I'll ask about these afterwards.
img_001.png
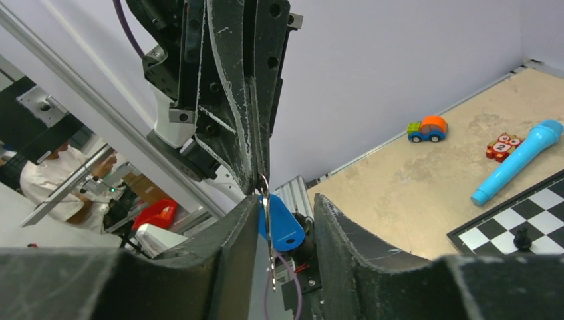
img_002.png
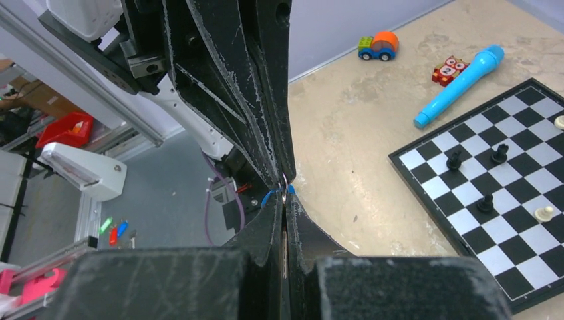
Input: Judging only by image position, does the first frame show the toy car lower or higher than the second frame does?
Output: lower
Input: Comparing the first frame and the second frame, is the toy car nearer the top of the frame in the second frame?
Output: yes
